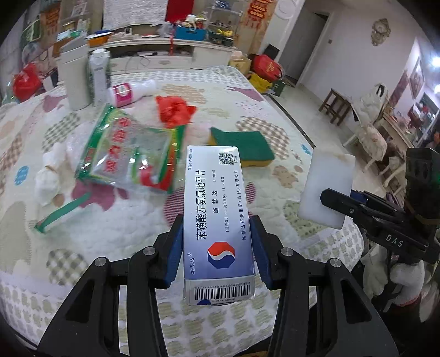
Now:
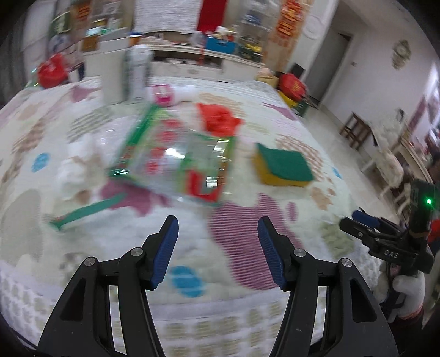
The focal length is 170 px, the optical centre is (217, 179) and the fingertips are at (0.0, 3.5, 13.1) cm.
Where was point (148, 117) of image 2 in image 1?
[104, 119]
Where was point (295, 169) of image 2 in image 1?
[253, 149]
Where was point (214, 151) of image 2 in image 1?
[165, 141]
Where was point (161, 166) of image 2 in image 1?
[118, 162]
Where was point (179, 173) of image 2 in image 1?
[134, 167]
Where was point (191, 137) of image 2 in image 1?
[143, 132]
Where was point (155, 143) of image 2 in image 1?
[111, 142]
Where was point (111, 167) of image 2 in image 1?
[78, 170]
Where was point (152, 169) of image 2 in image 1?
[111, 167]
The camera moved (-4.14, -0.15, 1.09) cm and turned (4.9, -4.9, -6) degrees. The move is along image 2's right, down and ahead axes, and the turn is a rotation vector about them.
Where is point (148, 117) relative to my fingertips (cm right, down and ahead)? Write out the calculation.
Same point in image 1: (104, 119)
Lens distortion: too large to triangulate
Depth by eye ≈ 18.8 cm
Right of the camera ≈ -8.6 cm
Down from the camera ≈ -7.8 cm
Offset = (right, down, depth) - fingertips = (-8.6, -7.8, 18.8) - (0.0, 3.5, 13.1) = (-8.6, -11.3, 5.7) cm
Between the fingers? no
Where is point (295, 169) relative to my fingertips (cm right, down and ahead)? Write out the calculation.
Same point in image 1: (253, 149)
Lens distortion: too large to triangulate
Depth by eye ≈ 24.6 cm
Right of the camera ≈ 12.2 cm
Down from the camera ≈ -1.7 cm
Offset = (right, down, depth) - fingertips = (12.2, -1.7, 24.6) - (0.0, 3.5, 13.1) = (12.2, -5.2, 11.5) cm
Between the fingers? no
